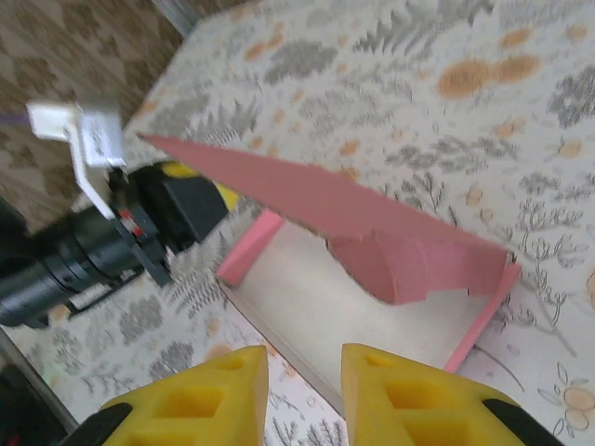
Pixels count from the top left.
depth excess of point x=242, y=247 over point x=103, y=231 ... 9.0 centimetres
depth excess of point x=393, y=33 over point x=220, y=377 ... 34.4 centimetres
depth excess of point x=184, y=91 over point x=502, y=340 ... 43.7 centimetres
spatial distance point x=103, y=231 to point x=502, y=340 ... 26.9 centimetres
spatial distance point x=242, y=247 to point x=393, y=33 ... 30.1 centimetres
